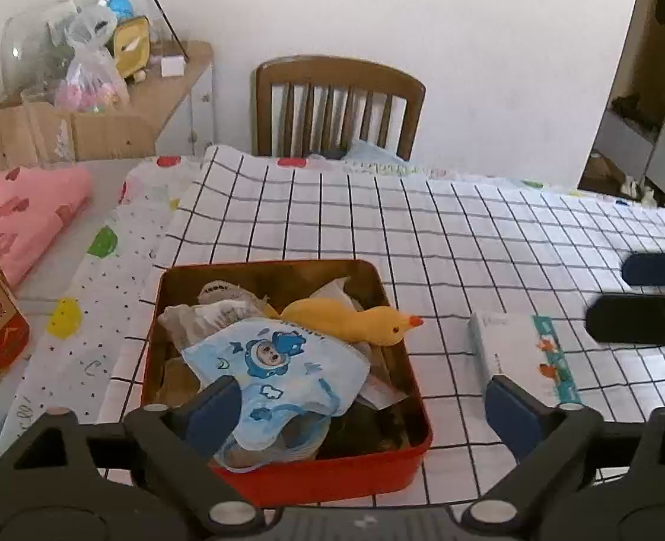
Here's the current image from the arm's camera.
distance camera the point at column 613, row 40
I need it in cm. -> Roughly 109.1 centimeters.
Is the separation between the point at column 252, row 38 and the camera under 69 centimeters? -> Nope.
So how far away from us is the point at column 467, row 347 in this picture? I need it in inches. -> Roughly 15.5 inches.
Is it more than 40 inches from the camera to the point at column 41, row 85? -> Nope.
